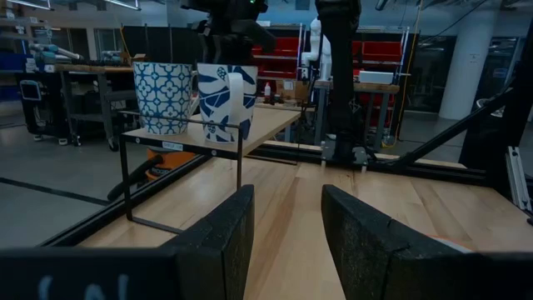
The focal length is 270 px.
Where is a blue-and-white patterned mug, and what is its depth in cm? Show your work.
Location: (163, 82)
Endpoints: (162, 63), (162, 133)
Span in the image = 133 - 63 = 70 px
True span ≈ 10.1 cm
Distance = focal length · true span / span in the image = 270 · 10.1 / 70 = 39.0 cm
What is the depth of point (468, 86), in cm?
410.3
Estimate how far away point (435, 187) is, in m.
0.64
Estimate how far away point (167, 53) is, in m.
4.05
